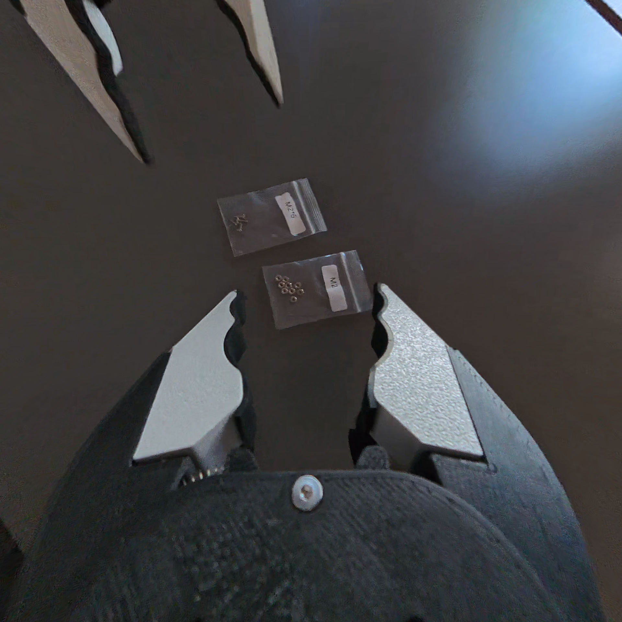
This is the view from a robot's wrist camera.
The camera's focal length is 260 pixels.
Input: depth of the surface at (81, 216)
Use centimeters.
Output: 15.4 cm.
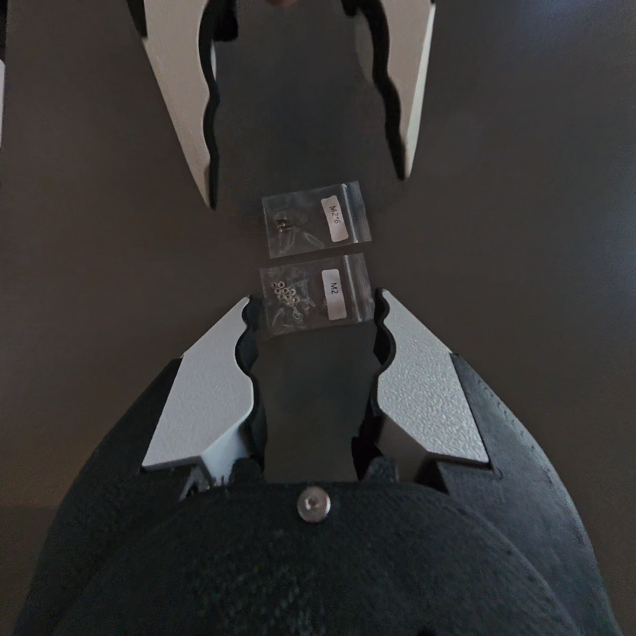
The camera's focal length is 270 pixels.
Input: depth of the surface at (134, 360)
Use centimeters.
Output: 15.1 cm.
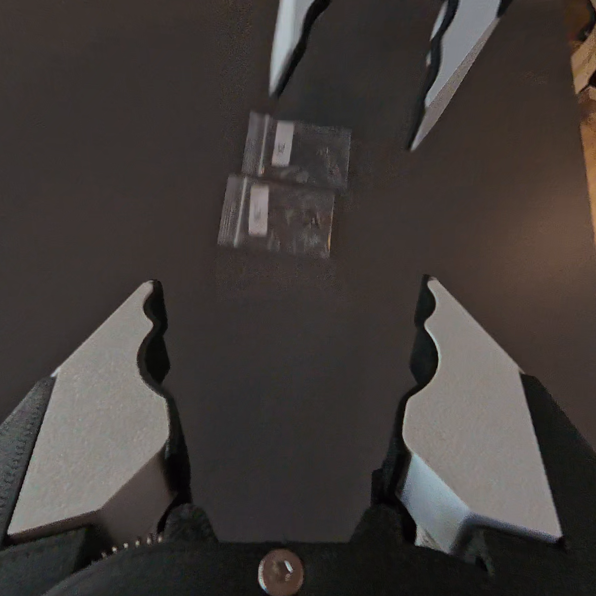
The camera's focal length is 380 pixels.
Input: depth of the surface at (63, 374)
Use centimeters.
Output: 8.7 cm.
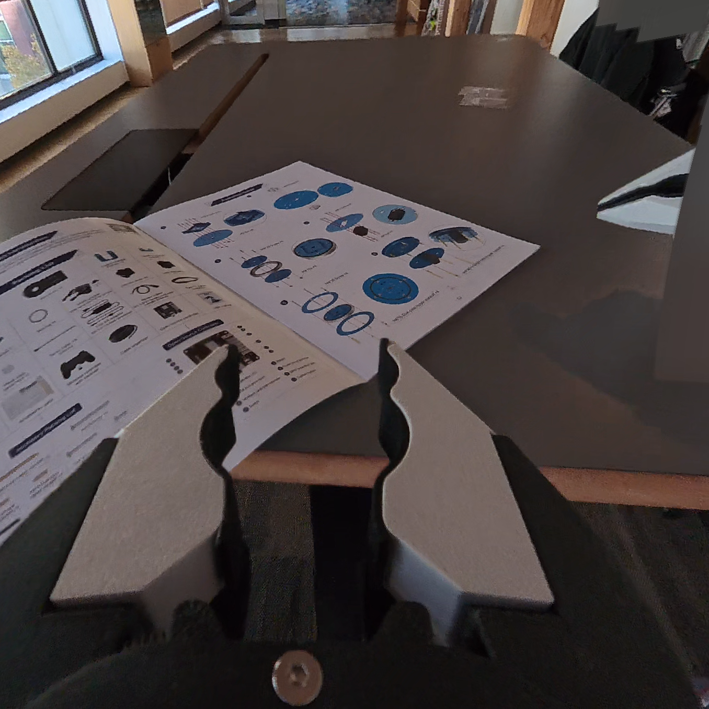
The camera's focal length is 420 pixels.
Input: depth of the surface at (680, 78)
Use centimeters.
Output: 281.5 cm.
